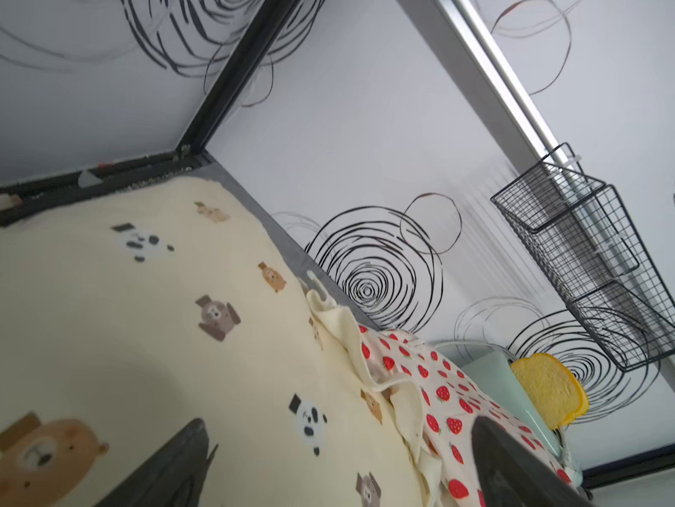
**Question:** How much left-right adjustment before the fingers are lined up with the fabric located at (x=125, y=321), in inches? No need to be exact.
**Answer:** left 4 in

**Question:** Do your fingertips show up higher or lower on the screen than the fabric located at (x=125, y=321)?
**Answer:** lower

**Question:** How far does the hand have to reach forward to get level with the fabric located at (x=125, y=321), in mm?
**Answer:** approximately 46 mm

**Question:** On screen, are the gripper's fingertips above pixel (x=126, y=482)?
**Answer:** yes

